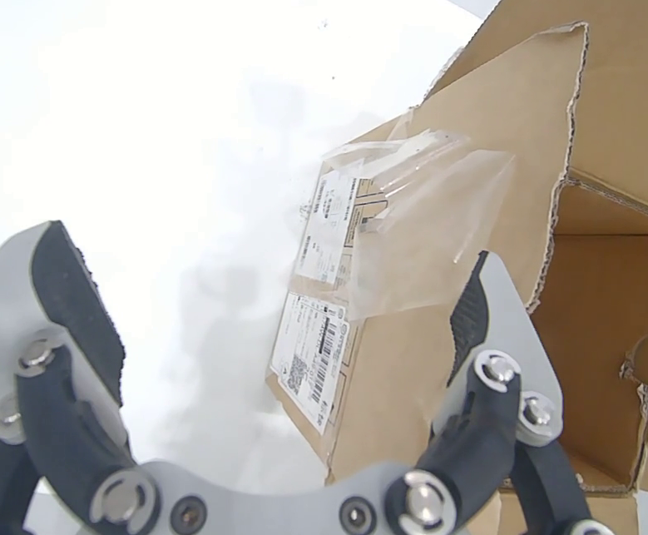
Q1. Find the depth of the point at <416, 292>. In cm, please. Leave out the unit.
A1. 19.6

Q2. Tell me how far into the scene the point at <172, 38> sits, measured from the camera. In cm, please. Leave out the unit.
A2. 33.3

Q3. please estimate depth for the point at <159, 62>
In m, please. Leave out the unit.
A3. 0.331

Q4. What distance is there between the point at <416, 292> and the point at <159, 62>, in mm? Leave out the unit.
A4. 307

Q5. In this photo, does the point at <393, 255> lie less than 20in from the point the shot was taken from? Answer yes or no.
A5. yes

